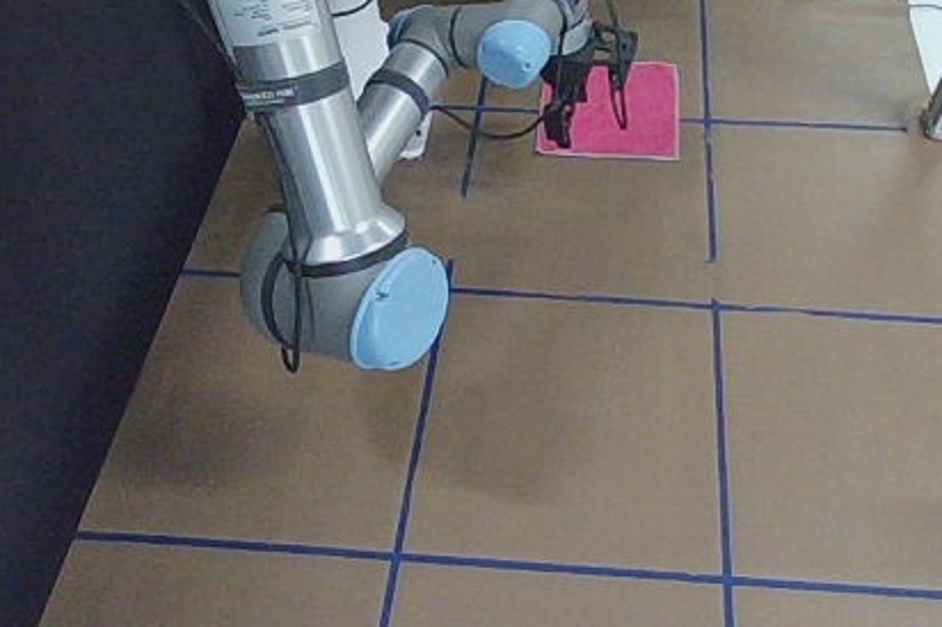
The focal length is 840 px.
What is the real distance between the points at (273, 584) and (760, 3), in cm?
135.8
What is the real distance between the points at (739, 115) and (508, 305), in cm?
56.2
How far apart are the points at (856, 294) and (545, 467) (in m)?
0.54
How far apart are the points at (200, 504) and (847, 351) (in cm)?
88.9
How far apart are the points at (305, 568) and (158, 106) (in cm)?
80.0
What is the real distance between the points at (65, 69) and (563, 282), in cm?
71.1
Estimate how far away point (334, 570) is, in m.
1.01
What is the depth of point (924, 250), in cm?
129.8
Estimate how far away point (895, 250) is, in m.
1.30
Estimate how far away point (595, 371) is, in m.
1.17
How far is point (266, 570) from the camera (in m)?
1.01
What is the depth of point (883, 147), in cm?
142.5
